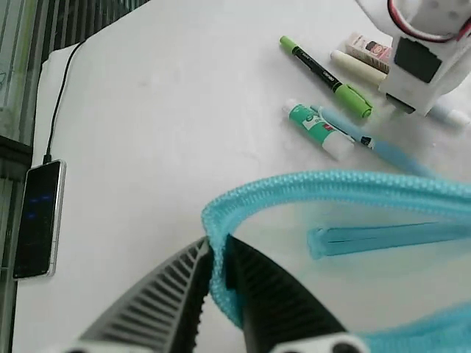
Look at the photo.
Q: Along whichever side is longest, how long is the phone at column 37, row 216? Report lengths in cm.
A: about 12.1 cm
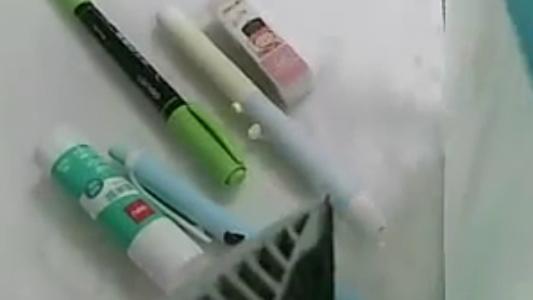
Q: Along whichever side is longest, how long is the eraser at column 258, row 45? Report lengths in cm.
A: about 5.4 cm
